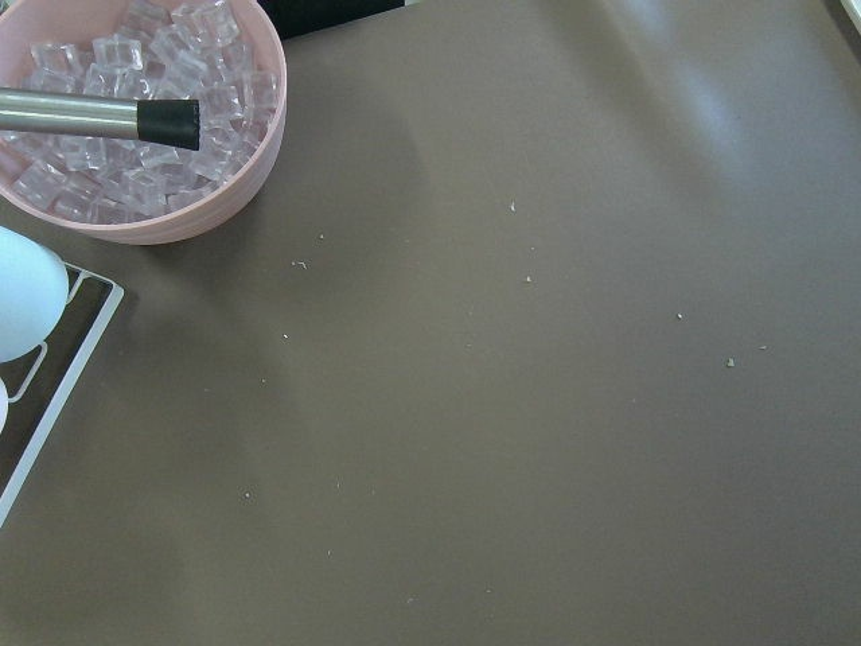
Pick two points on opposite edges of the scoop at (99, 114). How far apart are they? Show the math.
True size ≈ 2.3 cm
Endpoints: (98, 137), (101, 98)
Size in pixels = √((101 - 98)² + (137 - 98)²) = 39 px
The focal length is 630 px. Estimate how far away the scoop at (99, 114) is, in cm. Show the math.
Distance = focal length × true size / size in pixels = 630 × 2.3 / 39 = 37.2 cm
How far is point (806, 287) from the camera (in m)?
0.47
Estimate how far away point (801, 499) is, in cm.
42.5
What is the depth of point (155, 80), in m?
0.42
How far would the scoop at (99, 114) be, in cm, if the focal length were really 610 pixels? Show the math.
Distance = focal length × true size / size in pixels = 610 × 2.3 / 39 = 36.0 cm
